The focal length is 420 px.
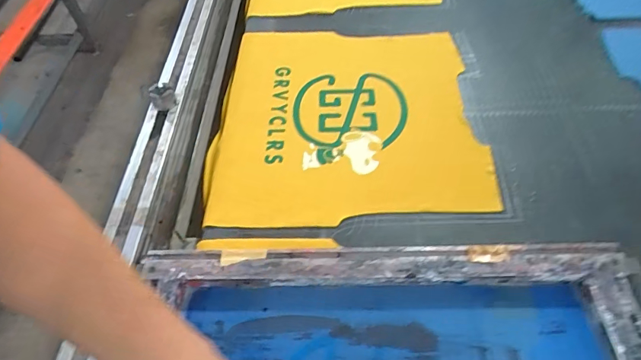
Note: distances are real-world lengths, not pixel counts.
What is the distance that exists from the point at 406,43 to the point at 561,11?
0.352 meters

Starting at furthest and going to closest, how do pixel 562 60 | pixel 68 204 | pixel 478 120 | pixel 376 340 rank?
pixel 562 60 > pixel 478 120 > pixel 376 340 > pixel 68 204

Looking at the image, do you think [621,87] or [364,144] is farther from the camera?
[621,87]

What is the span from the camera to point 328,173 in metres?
0.632

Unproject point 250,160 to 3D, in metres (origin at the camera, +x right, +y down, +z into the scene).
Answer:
(-0.108, -0.029, 0.648)

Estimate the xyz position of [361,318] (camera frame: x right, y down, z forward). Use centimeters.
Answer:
(4.8, 16.2, 49.6)

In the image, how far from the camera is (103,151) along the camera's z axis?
1.874 metres

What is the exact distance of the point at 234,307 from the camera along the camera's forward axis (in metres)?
0.506

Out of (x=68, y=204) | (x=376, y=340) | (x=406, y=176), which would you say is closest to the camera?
(x=68, y=204)

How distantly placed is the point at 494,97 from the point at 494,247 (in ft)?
1.036

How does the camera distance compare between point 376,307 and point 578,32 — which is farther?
point 578,32

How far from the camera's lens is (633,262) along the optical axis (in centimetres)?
50.2

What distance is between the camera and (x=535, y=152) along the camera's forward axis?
65.0 cm

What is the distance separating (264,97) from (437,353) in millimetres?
495

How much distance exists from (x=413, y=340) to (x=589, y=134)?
453 mm

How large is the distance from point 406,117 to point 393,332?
368mm

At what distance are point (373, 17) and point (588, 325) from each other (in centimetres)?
70.6

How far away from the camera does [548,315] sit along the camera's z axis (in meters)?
0.490

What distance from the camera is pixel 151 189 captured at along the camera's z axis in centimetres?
58.7

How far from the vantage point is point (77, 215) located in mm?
319

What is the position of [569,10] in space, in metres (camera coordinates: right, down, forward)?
(0.520, -0.355, 0.889)

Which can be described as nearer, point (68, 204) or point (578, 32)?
point (68, 204)

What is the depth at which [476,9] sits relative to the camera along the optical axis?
907mm
